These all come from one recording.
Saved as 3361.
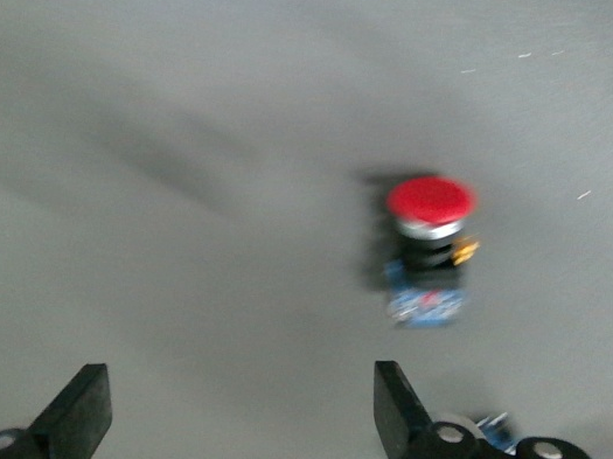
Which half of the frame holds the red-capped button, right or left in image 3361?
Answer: right
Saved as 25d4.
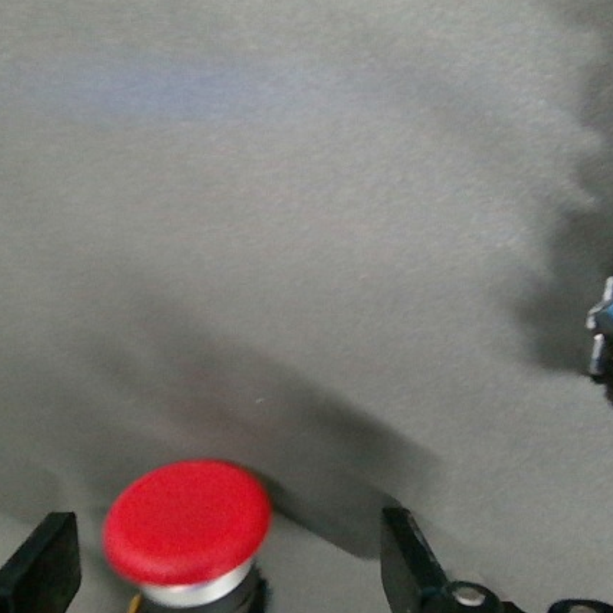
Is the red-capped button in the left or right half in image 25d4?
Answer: left
